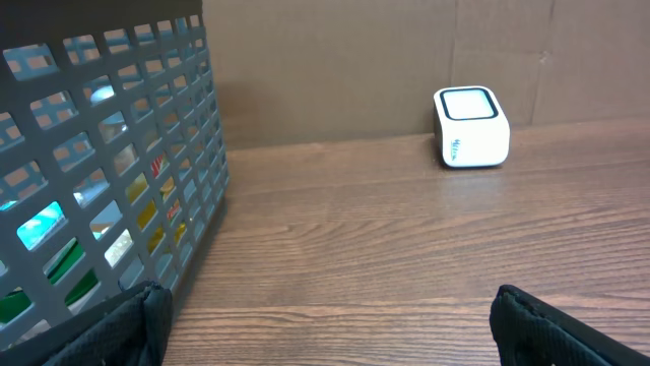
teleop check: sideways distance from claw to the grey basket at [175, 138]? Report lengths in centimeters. Left by 13 centimeters.
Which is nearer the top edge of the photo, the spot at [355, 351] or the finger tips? The finger tips.
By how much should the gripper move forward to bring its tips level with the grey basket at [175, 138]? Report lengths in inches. 8 inches.
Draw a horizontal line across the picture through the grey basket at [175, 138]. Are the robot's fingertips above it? No.
